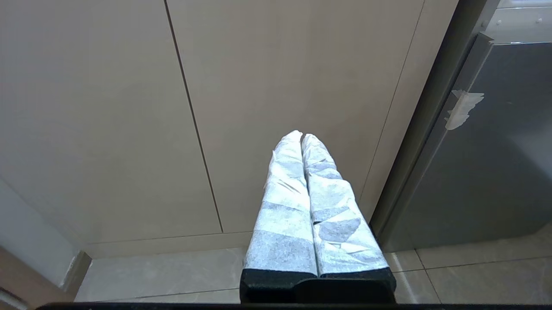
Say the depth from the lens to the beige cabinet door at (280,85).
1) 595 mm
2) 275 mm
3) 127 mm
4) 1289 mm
1

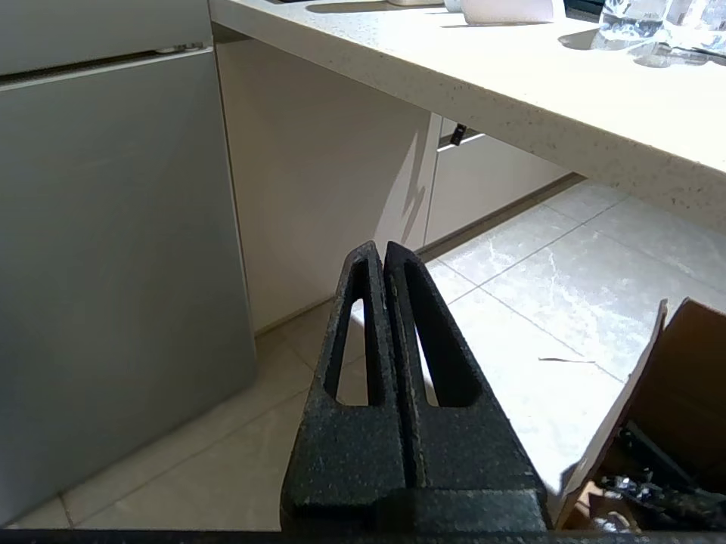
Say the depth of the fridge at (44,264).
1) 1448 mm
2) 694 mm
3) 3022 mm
2

